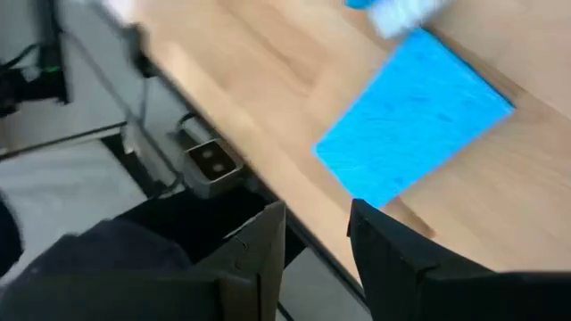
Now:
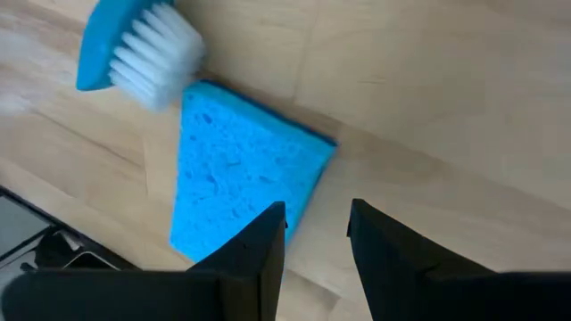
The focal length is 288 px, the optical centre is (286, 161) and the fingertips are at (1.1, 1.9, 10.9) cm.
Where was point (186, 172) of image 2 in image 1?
[372, 94]
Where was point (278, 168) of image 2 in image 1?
[461, 110]
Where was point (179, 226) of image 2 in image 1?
[332, 136]
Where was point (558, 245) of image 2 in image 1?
out of view
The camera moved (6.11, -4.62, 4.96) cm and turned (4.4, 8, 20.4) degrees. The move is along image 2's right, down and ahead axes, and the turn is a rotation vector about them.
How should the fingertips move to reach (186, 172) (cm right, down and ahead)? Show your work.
Same point in image 1: (372, 94)
Lens distortion: small
With the camera's turn undone = (372, 94) rotated by (-4.4, -8, -20.4) degrees = (306, 100)
Disparity in x = 306 - 186 = 120 px
Pixels from centre = 306 - 286 = 20 px
Depth = (focal length * move right - pixels from centre * move ahead) / disparity = (288 * 6.11 - 20 * 4.96) / 120 = (1759.68 - 99.2) / 120 = 1660.48 / 120 = 13.8 cm
Right of the camera = (x - centre x) * depth / focal length = (186 - 286) * 13.8 / 288 = -4.8 cm
Down from the camera = (y - centre y) * depth / focal length = (172 - 161) * 13.8 / 288 = 0.5 cm
Offset = (right, down, depth) - fingertips = (-4.8, 0.5, 13.8) - (1.1, 1.9, 10.9) = (-5.9, -1.4, 2.9) cm
Between the fingers? no
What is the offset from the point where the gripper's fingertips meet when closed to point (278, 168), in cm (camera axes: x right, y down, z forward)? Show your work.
Same point in image 1: (461, 110)
Lens distortion: small
With the camera's turn undone = (461, 110) rotated by (-4.4, -8, -20.4) degrees = (386, 88)
Disparity in x = 386 - 278 = 108 px
Pixels from centre = 386 - 286 = 100 px
Depth = (focal length * move right - pixels from centre * move ahead) / disparity = (288 * 6.11 - 100 * 4.96) / 108 = (1759.68 - 496) / 108 = 1263.68 / 108 = 11.7 cm
Right of the camera = (x - centre x) * depth / focal length = (278 - 286) * 11.7 / 288 = -0.3 cm
Down from the camera = (y - centre y) * depth / focal length = (168 - 161) * 11.7 / 288 = 0.3 cm
Offset = (right, down, depth) - fingertips = (-0.3, 0.3, 11.7) - (1.1, 1.9, 10.9) = (-1.4, -1.6, 0.8) cm
Between the fingers? maybe
